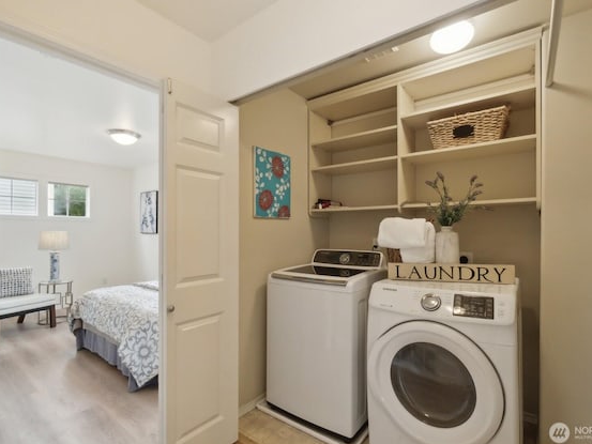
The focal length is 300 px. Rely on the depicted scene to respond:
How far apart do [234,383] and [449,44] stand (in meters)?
2.26

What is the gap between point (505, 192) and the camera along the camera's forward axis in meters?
1.99

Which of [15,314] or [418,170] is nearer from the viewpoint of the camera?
[418,170]

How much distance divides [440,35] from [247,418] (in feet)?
8.54

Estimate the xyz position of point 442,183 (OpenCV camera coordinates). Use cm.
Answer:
(105, -27, 209)

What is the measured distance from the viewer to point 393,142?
2.45 metres

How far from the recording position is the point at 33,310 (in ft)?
13.2

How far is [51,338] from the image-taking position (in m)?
3.77

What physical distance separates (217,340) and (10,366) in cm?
270

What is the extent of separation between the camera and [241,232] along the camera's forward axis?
81.1 inches

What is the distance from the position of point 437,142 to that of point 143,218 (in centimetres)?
535

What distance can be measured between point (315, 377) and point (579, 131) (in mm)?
2002

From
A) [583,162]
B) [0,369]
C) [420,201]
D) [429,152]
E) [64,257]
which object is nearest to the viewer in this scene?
[583,162]

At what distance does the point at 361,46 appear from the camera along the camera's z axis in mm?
1218

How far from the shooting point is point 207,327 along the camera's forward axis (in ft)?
5.51

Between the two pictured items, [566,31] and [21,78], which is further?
[21,78]

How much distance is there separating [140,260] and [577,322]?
6.18 metres

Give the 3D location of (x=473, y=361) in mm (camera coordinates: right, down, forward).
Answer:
(794, 621, 1311)

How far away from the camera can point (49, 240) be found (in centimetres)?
446

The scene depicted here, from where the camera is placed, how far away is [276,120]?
7.58 feet

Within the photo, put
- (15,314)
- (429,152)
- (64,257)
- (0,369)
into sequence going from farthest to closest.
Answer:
(64,257), (15,314), (0,369), (429,152)

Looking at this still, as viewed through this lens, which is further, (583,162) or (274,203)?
(274,203)

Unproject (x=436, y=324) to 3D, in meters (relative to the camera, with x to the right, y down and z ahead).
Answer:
(0.67, 0.49, 1.40)
